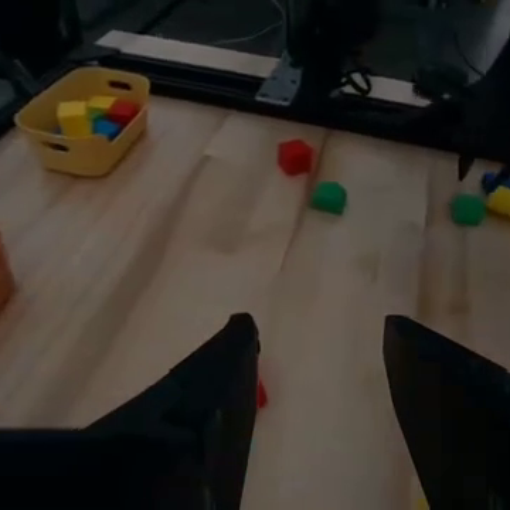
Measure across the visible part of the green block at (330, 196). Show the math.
True size ~ 3.8 cm
Opposite edges: (313, 192), (346, 201)
Size in pixels = sqrt((346 - 313)**2 + (201 - 192)**2) = 34 px
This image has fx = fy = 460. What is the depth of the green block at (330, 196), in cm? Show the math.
Distance = focal length * true size / size in pixels = 460 * 3.8 / 34 = 51.4 cm
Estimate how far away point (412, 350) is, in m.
0.088
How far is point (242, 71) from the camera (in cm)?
72.9
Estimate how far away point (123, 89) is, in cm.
59.3
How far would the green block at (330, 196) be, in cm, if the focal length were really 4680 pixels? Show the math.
Distance = focal length * true size / size in pixels = 4680 * 3.8 / 34 = 523.1 cm
